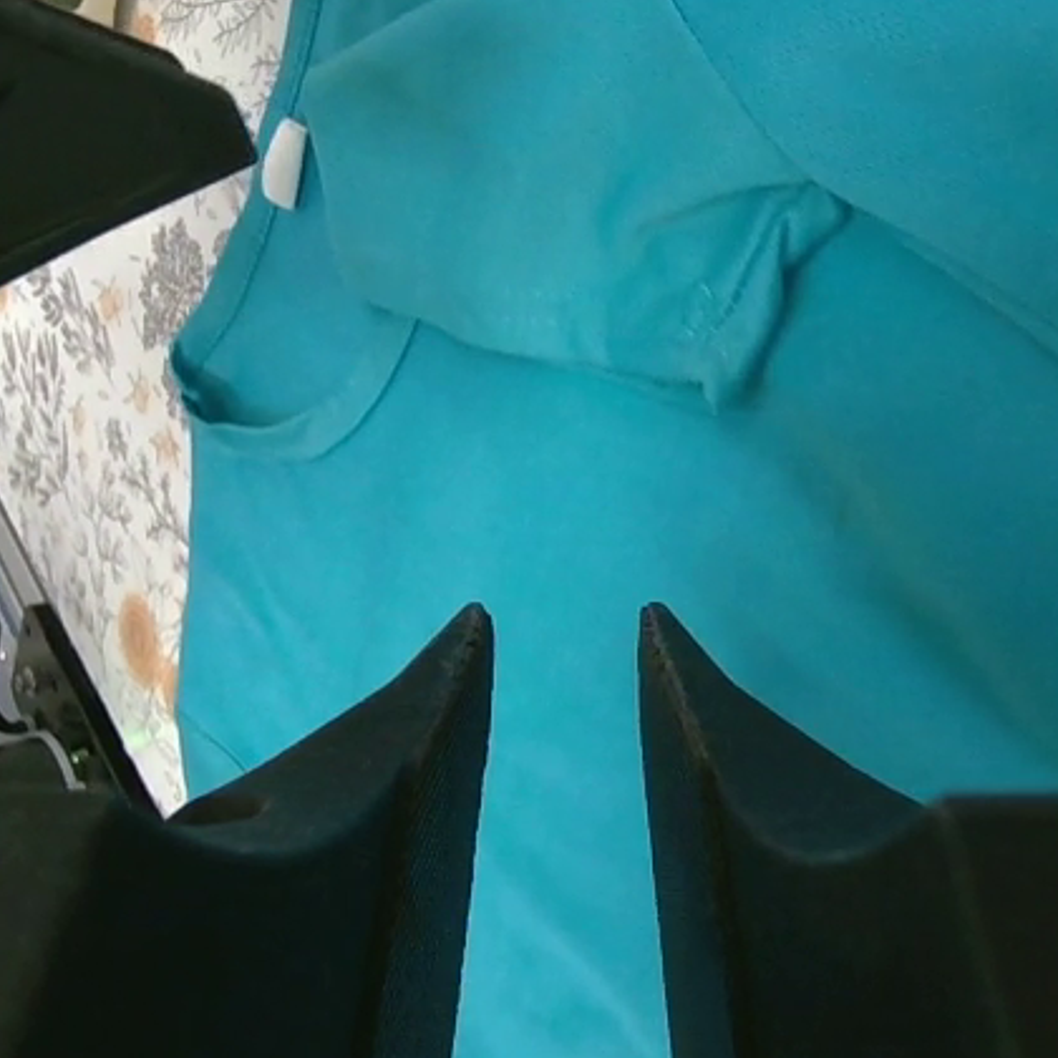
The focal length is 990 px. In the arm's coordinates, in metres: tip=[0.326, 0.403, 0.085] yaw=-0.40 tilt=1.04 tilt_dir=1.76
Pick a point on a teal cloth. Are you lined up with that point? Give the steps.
Teal cloth: pixel (850, 270)
Spot straight below the gripper: (794, 577)
Error right in the picture ≈ 0.012 m
Error up in the picture ≈ 0.058 m
Picture right, in the arm's axes = (cos(yaw), sin(yaw)) = (cos(-0.40), sin(-0.40)) = (0.921, -0.389)
Picture up, in the arm's axes = (-sin(yaw), cos(yaw)) = (0.389, 0.921)
Move = error right × picture right + error up × picture up = 0.012 × (0.921, -0.389) + 0.058 × (0.389, 0.921) = (0.034, 0.049) m
New position = tip + move = (0.326, 0.403) + (0.034, 0.049) = (0.360, 0.452) m
Length of the move = √(0.034² + 0.049²) = 0.060 m
Lined up (within 0.02 m)? 0.060 ≥ 0.02, so no
